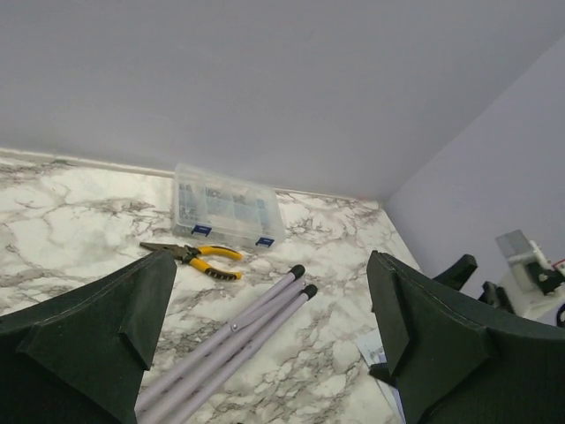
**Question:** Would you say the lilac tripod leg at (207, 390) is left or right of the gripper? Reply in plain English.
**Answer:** I'd say left.

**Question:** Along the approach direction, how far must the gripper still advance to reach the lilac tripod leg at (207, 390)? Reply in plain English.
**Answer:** 1.5 cm ahead.

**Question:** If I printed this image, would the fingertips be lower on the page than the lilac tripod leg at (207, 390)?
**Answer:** No.

